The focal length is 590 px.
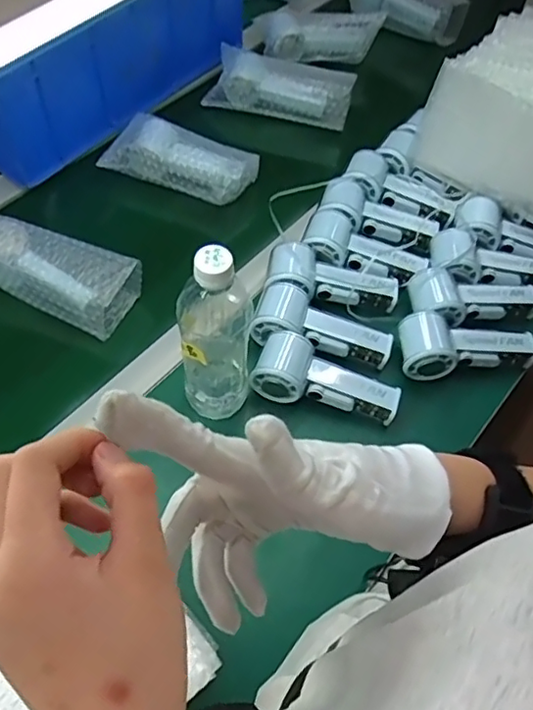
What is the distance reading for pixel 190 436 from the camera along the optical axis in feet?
0.773

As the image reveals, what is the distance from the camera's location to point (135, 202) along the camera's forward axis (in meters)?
0.820

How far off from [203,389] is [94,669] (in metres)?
0.399

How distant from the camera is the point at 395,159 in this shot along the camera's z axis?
2.566 ft

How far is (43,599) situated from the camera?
0.185m

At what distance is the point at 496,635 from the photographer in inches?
6.78

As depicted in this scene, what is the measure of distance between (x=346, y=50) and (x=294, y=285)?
52.6cm

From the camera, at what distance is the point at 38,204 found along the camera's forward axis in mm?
808

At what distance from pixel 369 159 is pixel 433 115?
9.6cm

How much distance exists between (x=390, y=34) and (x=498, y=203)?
47.0 centimetres

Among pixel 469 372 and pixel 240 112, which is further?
pixel 240 112

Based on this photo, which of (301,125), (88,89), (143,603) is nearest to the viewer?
(143,603)

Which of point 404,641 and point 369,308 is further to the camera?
point 369,308

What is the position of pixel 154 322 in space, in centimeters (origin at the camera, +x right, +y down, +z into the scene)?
(-14.3, -4.2, 75.3)

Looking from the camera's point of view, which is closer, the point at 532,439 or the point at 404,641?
the point at 404,641

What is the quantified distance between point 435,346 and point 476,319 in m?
0.096

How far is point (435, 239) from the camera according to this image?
2.386ft

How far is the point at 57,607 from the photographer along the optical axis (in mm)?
185

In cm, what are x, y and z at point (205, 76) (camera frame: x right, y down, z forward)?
(-9.0, -41.1, 87.9)

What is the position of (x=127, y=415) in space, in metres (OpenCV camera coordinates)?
(-0.055, 0.024, 0.231)

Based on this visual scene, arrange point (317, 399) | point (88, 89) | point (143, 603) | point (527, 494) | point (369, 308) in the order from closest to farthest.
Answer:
point (143, 603) → point (527, 494) → point (317, 399) → point (369, 308) → point (88, 89)

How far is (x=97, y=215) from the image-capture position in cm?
82.7

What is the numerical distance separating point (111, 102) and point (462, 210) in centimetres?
49.8
